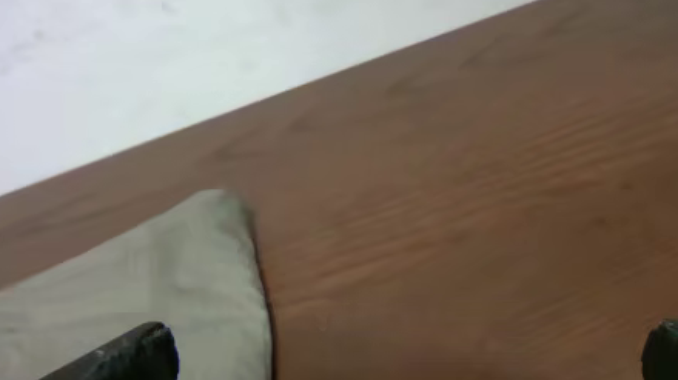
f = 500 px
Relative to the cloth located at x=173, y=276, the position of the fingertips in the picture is lower.
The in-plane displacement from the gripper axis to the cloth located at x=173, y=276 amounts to 161 millimeters to the left and 140 millimeters down.
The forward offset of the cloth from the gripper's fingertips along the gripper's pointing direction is 201 millimeters.
